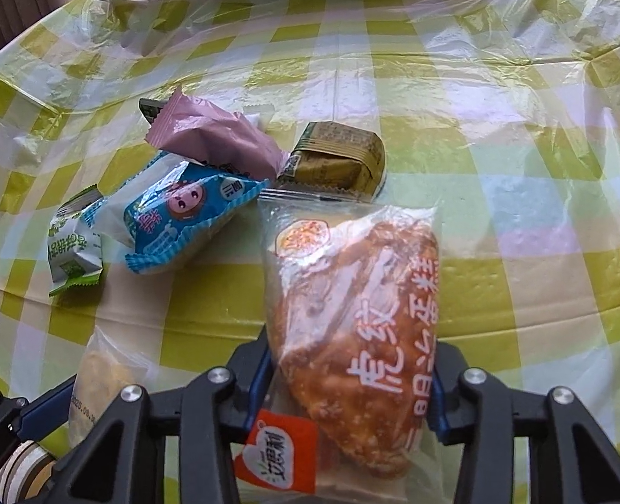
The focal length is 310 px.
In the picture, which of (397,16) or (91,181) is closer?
(91,181)

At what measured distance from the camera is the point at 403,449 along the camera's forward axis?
6.6 cm

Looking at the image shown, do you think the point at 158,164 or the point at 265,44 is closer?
the point at 158,164

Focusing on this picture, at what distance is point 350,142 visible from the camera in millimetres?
150

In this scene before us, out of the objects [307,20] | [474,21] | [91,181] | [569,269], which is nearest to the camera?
[569,269]

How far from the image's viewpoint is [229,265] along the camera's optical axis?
15.1cm

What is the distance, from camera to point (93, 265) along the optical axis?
150 millimetres

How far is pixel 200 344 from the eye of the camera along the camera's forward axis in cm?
13.4

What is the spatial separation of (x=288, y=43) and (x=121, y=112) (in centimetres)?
19.9

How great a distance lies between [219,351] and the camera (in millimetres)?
131

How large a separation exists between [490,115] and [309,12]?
31.1cm

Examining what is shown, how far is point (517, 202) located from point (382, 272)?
4.62 inches

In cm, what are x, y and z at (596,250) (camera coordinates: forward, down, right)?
(11.8, 0.1, 16.1)

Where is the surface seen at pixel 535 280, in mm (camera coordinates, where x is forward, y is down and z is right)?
(120, 15, 109)

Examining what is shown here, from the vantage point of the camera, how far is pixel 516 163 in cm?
15.6

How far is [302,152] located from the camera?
0.152 m

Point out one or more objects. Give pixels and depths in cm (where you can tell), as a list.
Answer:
- pink wrapper (214, 139): 13.6 cm
- olive foil block (339, 161): 14.6 cm
- bread bag (354, 308): 7.8 cm
- cookie packet (95, 378)

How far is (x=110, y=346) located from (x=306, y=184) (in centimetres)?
14.1
